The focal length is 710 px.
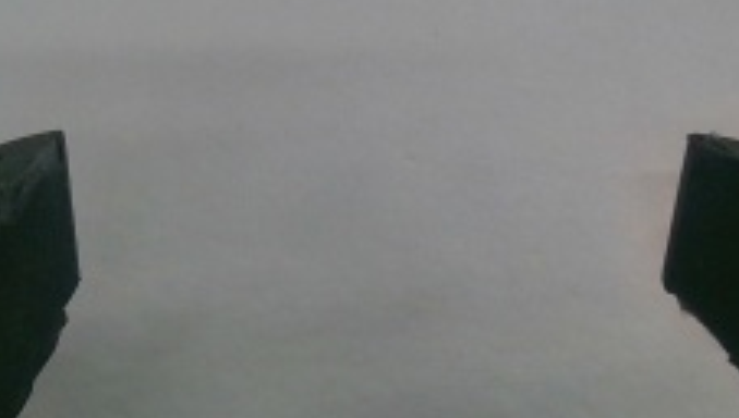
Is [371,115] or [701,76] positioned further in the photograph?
[701,76]

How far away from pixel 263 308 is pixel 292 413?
1.8 cm

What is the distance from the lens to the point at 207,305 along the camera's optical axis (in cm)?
12.2

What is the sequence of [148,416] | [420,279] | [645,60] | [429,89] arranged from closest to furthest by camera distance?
[148,416] → [420,279] → [429,89] → [645,60]

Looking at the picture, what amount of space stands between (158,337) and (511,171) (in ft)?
0.26

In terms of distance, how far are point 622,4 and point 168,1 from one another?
11.7cm

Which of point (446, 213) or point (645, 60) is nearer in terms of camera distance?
point (446, 213)

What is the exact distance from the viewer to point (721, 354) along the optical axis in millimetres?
141

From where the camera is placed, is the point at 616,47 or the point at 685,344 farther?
the point at 616,47

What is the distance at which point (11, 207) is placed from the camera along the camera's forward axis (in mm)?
72

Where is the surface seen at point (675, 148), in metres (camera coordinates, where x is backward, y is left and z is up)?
(-0.167, -0.068, 0.014)

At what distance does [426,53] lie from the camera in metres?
0.17

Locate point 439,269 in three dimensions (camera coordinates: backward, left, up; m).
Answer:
(-0.136, -0.013, -0.011)

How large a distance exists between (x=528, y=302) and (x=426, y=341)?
0.02m

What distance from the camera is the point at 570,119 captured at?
0.538 feet

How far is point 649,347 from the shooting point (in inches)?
5.43

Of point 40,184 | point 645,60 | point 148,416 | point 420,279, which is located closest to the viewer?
point 40,184

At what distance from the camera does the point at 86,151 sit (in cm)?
13.2

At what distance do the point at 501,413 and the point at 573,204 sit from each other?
49 millimetres

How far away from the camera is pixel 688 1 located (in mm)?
197

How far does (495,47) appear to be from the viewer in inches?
6.74

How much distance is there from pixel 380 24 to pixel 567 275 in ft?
0.23

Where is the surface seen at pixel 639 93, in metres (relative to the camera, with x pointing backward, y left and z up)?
(-0.173, -0.063, 0.028)
